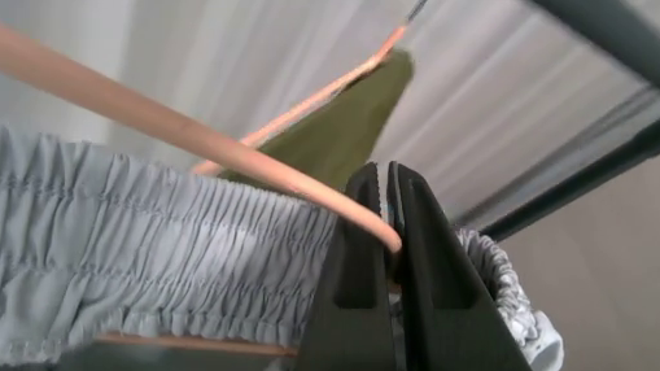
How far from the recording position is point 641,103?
1.221 metres

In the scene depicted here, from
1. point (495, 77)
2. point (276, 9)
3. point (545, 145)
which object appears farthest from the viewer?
point (545, 145)

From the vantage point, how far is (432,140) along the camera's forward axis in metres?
1.272

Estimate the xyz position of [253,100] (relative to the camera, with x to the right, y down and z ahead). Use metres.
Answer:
(-0.185, -0.207, 1.019)

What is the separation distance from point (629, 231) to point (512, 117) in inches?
18.74

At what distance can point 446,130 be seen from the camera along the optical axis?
1.241m

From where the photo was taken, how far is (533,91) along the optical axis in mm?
1160

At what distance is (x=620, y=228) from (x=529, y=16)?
2.321ft

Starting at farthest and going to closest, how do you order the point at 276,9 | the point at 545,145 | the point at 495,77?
the point at 545,145, the point at 495,77, the point at 276,9

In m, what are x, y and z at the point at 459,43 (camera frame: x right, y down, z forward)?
(0.306, -0.336, 0.968)

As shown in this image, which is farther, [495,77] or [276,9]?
[495,77]

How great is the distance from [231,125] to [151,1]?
359 mm

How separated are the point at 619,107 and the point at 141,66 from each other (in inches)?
53.63

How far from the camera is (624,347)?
1.140m

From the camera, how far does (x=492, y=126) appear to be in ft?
4.148

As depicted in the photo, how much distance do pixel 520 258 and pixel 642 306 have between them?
39.4cm

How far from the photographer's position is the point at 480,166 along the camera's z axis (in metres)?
1.447

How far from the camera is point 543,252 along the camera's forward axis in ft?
4.528

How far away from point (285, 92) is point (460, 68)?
1.454 feet

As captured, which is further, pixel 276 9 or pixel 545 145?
pixel 545 145

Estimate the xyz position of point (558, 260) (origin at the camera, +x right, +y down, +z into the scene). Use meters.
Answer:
(0.755, 0.246, 1.334)

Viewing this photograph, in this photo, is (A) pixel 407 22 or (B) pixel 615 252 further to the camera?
(B) pixel 615 252

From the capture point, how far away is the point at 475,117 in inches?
47.71
